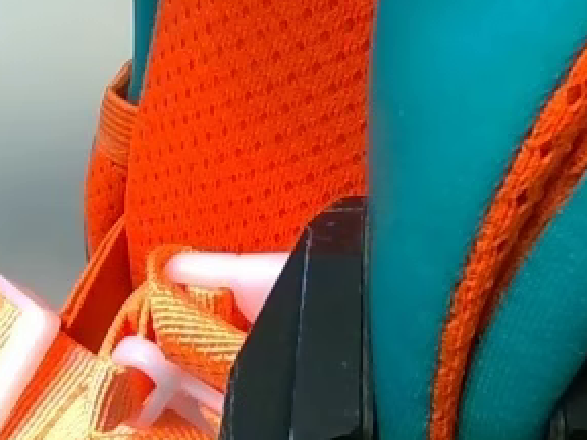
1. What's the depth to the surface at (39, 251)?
28.1 cm.
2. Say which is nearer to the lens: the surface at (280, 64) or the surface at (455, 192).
The surface at (455, 192).
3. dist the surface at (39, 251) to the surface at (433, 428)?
22.7 cm.
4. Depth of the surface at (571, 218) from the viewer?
6.4 cm.
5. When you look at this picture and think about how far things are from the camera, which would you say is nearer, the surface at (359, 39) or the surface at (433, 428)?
The surface at (433, 428).
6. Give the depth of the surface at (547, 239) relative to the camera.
6.6 cm.
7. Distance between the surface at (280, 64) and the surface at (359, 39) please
1.5 cm.
